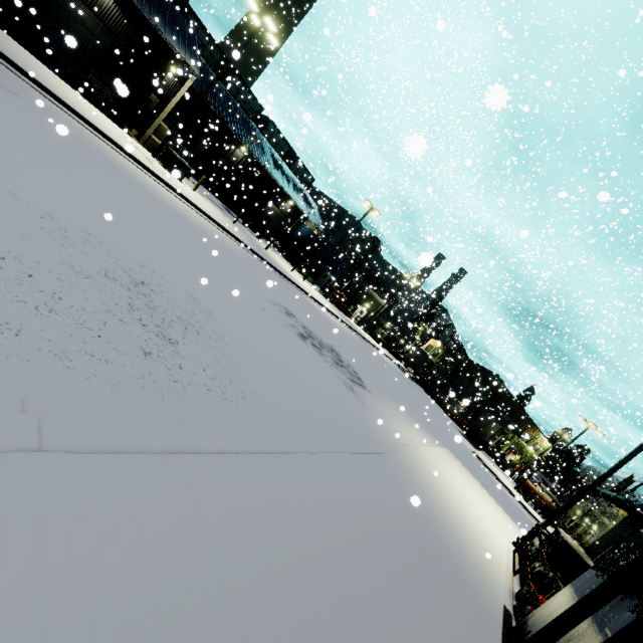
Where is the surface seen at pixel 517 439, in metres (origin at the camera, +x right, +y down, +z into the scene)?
(30.15, 18.12, 49.34)

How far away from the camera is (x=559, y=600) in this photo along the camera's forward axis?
5.99 metres

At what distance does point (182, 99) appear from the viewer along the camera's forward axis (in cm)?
3036

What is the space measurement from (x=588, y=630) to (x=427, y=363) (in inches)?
1664

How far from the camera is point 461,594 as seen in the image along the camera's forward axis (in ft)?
19.2

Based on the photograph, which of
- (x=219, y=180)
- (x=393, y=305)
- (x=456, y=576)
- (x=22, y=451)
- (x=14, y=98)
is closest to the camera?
(x=22, y=451)

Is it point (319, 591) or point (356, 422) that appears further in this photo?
point (356, 422)

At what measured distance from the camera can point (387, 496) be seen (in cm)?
667

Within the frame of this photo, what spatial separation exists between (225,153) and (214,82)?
60.5 ft

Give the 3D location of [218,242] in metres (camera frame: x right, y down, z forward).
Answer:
(-4.99, -3.82, 15.57)

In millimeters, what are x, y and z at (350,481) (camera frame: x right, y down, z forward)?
(526, 2946, 5910)

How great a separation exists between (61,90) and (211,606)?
19031 millimetres

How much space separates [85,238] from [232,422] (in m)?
4.46

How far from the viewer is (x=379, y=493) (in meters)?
6.49

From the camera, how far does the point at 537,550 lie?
1066 cm

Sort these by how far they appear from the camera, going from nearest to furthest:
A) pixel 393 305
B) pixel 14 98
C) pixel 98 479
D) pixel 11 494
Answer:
pixel 11 494 → pixel 98 479 → pixel 14 98 → pixel 393 305

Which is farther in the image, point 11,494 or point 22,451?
point 22,451

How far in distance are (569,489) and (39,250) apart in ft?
250

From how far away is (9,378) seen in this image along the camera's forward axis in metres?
2.92

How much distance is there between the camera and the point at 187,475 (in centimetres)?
323

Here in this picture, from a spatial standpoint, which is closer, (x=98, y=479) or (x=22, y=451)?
(x=22, y=451)

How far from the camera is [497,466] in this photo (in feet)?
134

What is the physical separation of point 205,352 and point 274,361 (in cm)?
278
